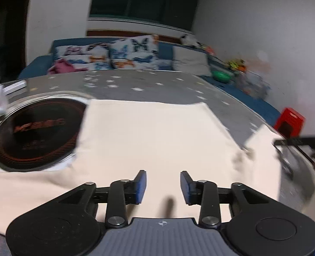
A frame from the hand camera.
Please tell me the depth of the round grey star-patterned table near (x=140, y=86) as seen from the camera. about 0.473 m
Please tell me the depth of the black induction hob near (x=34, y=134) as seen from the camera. about 0.230 m
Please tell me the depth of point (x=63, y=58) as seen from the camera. about 1.336 m
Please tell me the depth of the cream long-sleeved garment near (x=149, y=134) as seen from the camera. about 0.274 m
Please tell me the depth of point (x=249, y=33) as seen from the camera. about 1.823 m
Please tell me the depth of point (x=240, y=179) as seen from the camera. about 0.214 m
